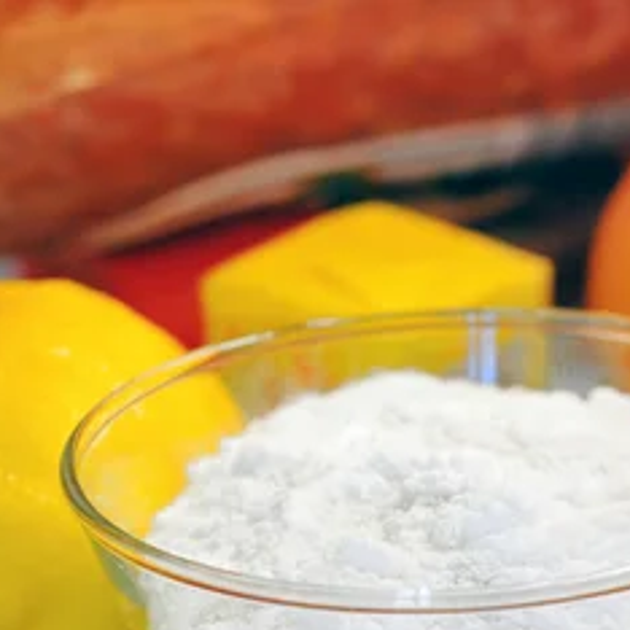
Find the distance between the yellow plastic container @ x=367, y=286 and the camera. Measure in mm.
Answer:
458 mm.
